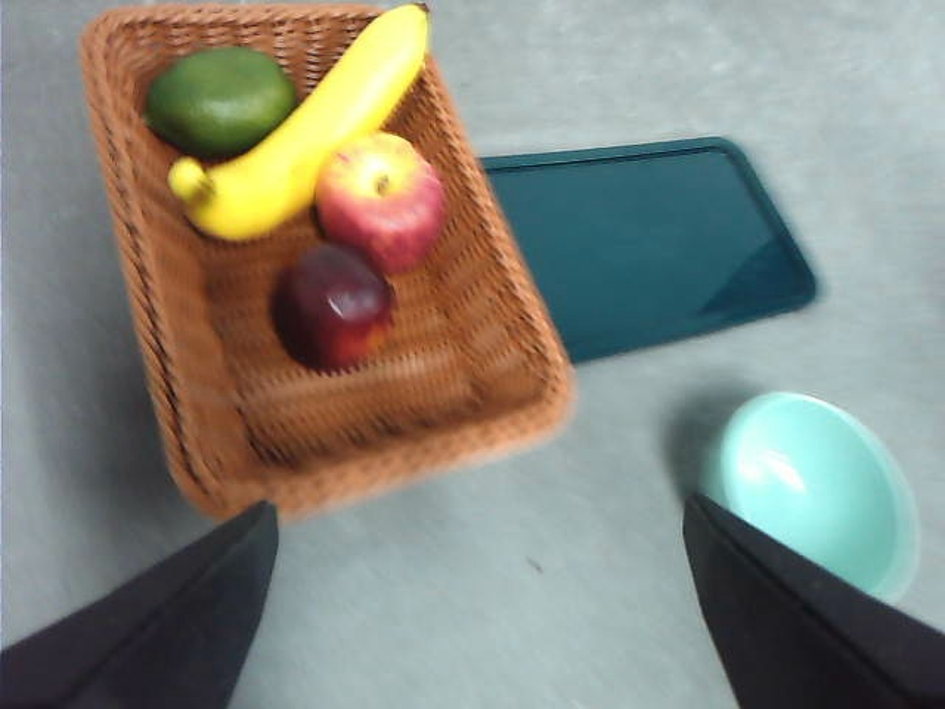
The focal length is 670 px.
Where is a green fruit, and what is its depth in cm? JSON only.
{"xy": [222, 99], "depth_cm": 36.7}
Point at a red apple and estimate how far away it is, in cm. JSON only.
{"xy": [378, 195], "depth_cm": 35.3}
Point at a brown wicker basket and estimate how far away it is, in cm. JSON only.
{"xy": [470, 372], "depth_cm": 39.5}
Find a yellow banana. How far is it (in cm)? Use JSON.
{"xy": [238, 200], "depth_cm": 33.6}
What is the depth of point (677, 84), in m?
0.59
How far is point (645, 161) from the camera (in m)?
0.53
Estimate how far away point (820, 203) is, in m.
0.58
